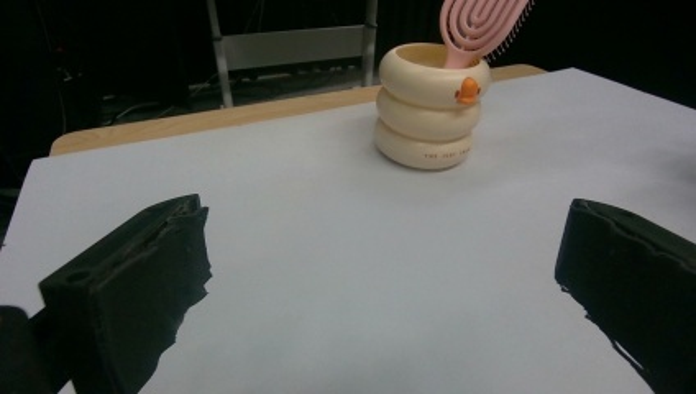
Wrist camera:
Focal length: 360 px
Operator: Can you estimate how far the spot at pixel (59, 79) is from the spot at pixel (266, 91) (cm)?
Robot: Approximately 101.1 centimetres.
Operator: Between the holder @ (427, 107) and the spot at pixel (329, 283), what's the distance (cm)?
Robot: Close to 17.4 centimetres.
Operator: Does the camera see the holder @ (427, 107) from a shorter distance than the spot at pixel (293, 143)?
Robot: yep
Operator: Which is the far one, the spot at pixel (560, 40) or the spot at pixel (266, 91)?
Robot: Probably the spot at pixel (266, 91).
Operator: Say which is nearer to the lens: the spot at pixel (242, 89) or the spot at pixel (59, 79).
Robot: The closer one is the spot at pixel (59, 79).
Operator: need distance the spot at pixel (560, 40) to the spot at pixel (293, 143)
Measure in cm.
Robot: Just about 93.4 centimetres.
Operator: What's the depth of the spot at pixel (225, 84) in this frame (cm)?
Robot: I'd say 163.4 centimetres.
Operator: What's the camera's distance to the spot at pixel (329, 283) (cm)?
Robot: Maybe 24.1 centimetres.
